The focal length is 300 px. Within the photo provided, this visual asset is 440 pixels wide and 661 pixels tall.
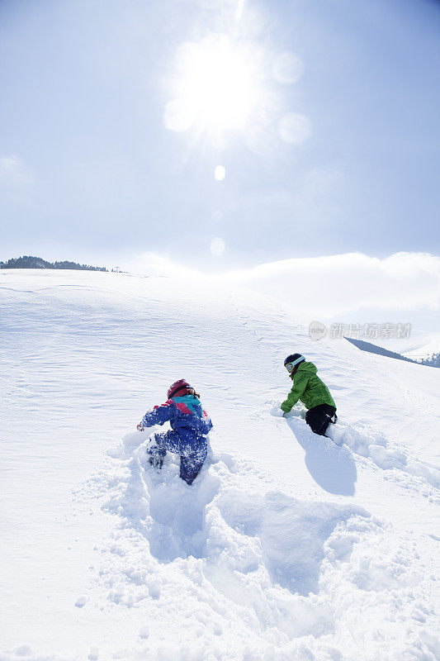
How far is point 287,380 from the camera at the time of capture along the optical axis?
6852 millimetres

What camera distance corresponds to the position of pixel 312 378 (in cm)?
526

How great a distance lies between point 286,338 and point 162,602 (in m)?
8.15

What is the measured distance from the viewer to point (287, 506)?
305 centimetres

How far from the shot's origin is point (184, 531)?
288cm

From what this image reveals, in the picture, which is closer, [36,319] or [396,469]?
[396,469]

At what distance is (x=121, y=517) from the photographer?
277cm

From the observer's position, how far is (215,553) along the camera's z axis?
256 centimetres

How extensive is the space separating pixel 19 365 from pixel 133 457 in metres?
3.76

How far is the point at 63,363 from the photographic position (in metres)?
6.09

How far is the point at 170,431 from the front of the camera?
3566 millimetres

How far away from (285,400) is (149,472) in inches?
112

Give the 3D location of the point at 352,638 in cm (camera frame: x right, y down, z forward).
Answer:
(86, 199, 197)

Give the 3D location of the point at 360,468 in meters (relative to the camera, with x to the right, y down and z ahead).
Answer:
(1.88, 1.84, 4.09)

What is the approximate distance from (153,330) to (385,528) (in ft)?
22.8

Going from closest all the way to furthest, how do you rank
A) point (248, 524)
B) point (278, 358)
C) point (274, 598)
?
point (274, 598), point (248, 524), point (278, 358)

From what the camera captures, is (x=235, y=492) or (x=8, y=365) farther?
(x=8, y=365)

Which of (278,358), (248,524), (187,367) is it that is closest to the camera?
(248,524)

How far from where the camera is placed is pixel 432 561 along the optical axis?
2.56 meters

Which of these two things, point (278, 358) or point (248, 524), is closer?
point (248, 524)

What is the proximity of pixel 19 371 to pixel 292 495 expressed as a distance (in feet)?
17.0

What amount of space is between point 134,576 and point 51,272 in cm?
1518

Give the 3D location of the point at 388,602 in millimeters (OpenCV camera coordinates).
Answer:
(1197, 1934, 2166)
